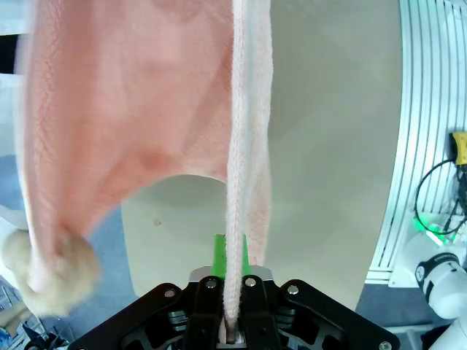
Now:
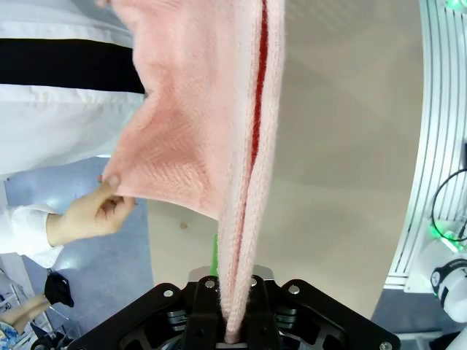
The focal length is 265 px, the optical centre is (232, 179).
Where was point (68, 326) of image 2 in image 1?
[59, 327]
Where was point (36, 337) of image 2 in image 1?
[28, 339]
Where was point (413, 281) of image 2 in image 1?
[398, 275]
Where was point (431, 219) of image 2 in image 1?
[415, 212]
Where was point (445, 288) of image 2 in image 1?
[430, 282]
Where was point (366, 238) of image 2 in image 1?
[344, 232]
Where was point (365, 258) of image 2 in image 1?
[343, 253]
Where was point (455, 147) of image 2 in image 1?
[439, 137]
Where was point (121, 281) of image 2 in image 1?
[109, 280]
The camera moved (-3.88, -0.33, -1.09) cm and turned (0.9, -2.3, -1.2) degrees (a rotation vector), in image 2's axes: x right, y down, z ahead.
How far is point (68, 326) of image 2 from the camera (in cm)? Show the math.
In image 1: (59, 327)
Lens distortion: too large to triangulate
Depth by eye ~ 248.1 cm
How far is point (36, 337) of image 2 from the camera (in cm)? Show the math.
In image 1: (28, 339)
Lens distortion: too large to triangulate
Depth by eye ~ 215.3 cm
